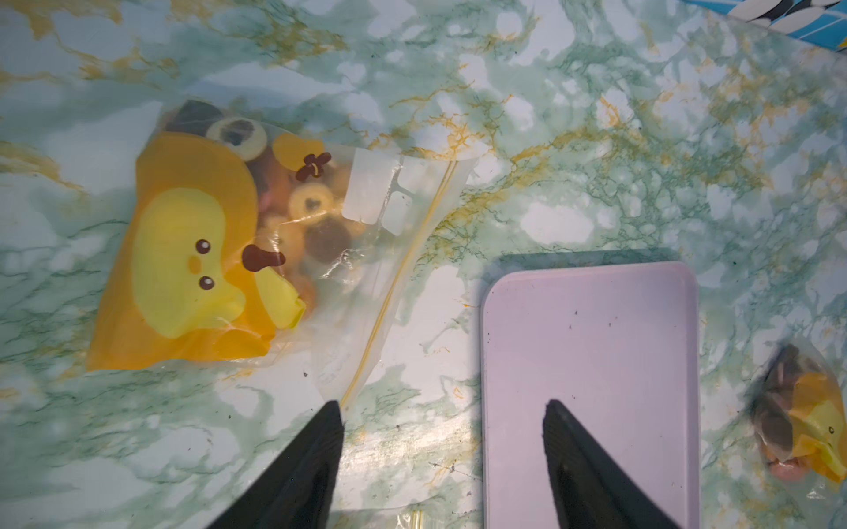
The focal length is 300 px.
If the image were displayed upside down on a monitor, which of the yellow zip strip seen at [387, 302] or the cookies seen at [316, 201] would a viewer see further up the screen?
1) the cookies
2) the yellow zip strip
2)

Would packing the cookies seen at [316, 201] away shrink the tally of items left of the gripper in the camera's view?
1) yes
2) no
1)

